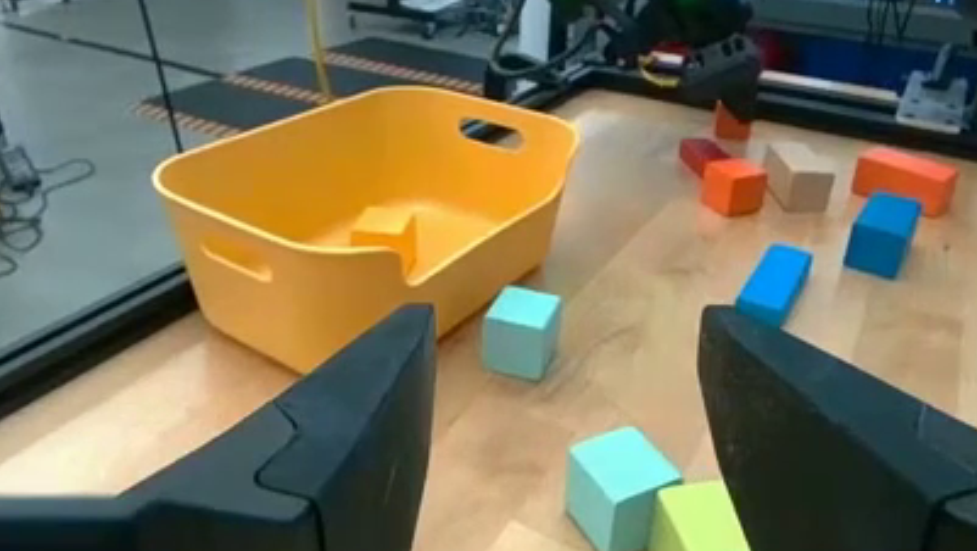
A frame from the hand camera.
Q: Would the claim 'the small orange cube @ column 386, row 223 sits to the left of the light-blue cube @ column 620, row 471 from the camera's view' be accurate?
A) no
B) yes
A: B
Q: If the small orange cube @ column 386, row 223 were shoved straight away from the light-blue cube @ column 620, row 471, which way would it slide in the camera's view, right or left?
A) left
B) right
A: A
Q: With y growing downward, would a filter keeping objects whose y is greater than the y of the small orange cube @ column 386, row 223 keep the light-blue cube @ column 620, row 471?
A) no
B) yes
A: B
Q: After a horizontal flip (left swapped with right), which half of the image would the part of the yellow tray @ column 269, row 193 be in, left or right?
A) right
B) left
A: A
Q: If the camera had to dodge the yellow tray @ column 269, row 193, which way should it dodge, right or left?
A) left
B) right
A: B
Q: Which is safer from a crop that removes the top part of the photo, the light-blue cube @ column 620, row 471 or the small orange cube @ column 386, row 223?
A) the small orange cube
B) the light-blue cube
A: B
